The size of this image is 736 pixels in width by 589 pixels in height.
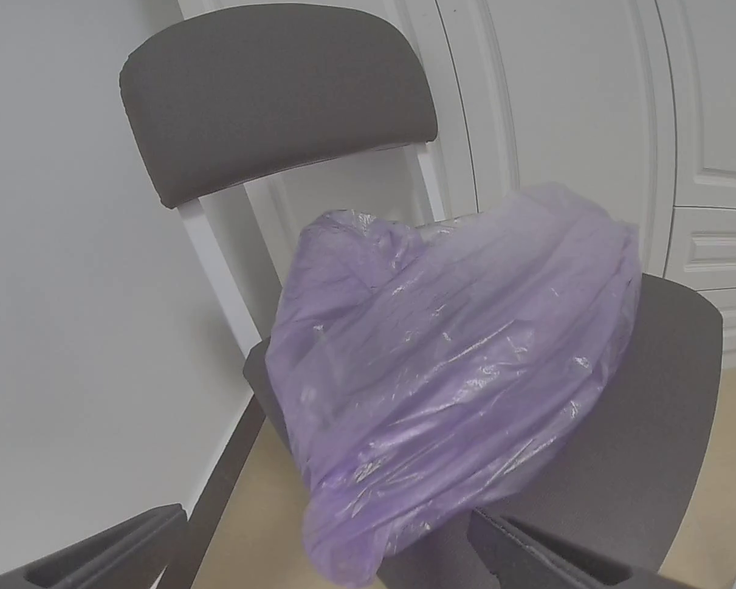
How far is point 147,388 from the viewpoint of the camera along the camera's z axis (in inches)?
18.52

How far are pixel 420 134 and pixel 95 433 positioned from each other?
0.664m

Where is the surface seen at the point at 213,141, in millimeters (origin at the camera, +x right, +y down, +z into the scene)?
(-143, -153, 273)

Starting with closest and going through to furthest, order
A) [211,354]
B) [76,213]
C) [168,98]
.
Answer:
1. [168,98]
2. [76,213]
3. [211,354]

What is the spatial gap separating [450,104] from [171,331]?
2.144 ft

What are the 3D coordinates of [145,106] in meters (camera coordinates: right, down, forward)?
(-0.197, -0.186, 0.233)

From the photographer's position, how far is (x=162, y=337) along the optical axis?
539 mm

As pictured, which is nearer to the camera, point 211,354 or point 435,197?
point 435,197

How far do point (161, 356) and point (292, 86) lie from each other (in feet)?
1.692

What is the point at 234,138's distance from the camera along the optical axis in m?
0.285

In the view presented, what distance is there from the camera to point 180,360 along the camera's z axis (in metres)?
0.571

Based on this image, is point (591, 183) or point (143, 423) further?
point (591, 183)

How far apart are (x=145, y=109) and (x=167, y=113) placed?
22mm

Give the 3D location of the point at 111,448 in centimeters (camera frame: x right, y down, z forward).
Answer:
(-41.1, 23.4, 36.1)

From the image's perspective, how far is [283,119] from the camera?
31.1cm

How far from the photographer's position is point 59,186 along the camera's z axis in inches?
14.31

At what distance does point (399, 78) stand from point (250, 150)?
0.236 m

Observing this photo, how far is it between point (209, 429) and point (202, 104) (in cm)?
62.5

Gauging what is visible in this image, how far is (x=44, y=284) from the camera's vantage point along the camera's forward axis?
32.0cm

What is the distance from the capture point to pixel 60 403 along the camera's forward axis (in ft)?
0.994

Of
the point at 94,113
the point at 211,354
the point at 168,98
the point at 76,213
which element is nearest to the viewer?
the point at 168,98

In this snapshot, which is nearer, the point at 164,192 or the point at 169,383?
the point at 164,192

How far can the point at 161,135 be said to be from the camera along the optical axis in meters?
0.246
